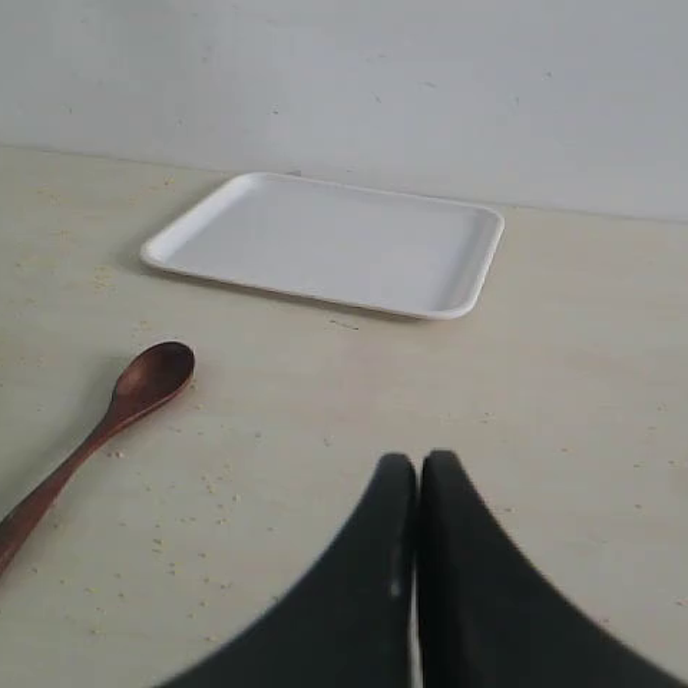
Prompt: What lateral offset do the fingertips have to make up to be aligned with the dark wooden spoon near (x=92, y=436)?
[A] right 6.7 inches [B] left 6.7 inches
Response: B

Prompt: How much does the wrist need to advance for the fingertips to be even with the dark wooden spoon near (x=92, y=436)?
[A] 4.3 inches [B] 18.7 inches [C] 9.0 inches
Response: C

